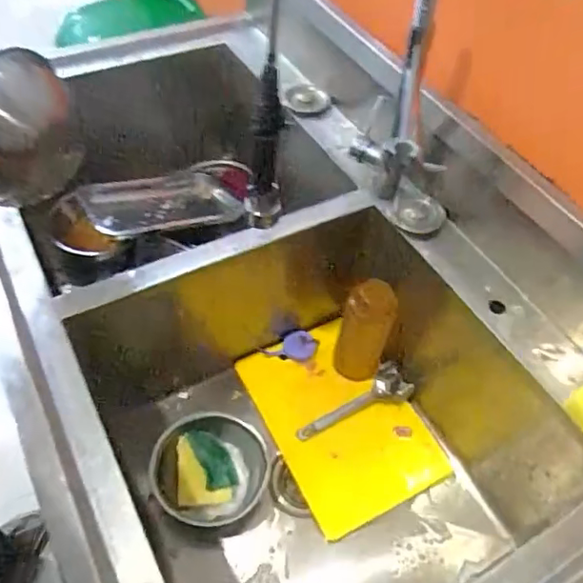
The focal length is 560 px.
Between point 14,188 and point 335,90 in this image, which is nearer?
point 14,188

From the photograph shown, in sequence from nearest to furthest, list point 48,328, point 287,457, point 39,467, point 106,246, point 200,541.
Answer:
point 39,467
point 48,328
point 200,541
point 287,457
point 106,246

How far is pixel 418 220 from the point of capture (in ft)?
2.898

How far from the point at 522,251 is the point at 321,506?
50.8cm

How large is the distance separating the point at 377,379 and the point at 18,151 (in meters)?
0.662

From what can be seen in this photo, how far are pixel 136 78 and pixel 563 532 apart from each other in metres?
1.130

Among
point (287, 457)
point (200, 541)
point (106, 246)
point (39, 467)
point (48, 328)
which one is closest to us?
point (39, 467)

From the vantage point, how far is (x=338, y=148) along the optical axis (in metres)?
1.024

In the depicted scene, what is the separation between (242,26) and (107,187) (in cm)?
44.5

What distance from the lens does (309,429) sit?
0.979 metres

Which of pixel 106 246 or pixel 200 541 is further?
pixel 106 246

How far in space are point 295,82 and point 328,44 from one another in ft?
0.338

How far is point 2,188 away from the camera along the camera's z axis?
64.4 cm

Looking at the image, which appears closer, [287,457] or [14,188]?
[14,188]

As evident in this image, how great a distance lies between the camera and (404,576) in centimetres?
87.9

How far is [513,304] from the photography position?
0.816 m

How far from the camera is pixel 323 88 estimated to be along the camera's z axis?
1062 millimetres

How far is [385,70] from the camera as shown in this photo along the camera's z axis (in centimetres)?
91.9

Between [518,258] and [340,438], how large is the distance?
1.366ft

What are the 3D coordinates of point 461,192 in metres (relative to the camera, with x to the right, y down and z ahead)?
(0.263, -0.153, 0.872)

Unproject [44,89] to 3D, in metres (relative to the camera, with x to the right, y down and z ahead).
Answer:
(-0.285, -0.234, 0.650)

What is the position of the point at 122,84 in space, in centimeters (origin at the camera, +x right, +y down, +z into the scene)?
(-37.1, -45.5, 123.6)

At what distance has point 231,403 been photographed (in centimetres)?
100.1
